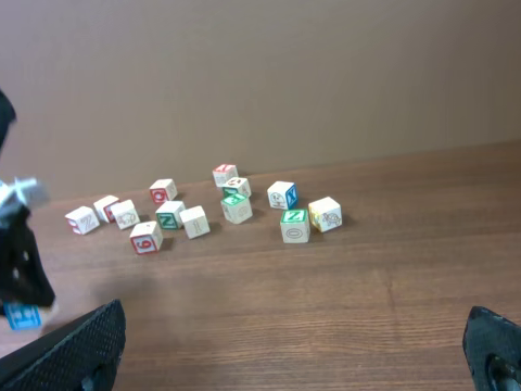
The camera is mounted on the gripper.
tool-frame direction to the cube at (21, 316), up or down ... Down
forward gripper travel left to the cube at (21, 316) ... 0.184 m
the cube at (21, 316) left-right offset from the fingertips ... Left: 0.266 m
